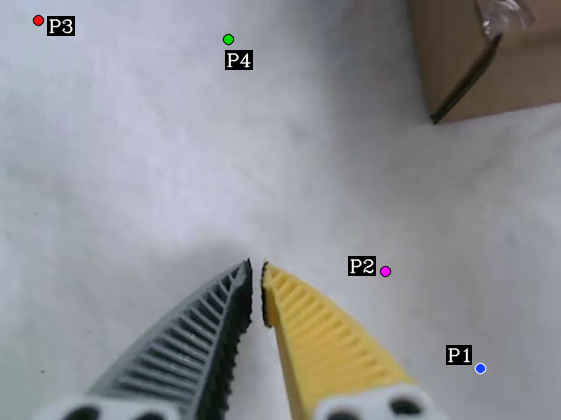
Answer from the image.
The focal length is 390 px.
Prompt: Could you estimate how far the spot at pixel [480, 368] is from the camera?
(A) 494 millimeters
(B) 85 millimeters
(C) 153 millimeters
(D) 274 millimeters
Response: (C) 153 millimeters

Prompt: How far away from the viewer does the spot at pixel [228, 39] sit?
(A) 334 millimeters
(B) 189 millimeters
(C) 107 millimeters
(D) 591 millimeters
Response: (B) 189 millimeters

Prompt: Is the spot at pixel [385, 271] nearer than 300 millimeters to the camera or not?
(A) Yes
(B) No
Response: (A) Yes

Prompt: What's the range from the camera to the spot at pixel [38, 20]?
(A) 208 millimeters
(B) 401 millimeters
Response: (A) 208 millimeters

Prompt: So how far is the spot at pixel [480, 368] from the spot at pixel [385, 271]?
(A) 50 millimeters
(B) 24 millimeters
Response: (A) 50 millimeters

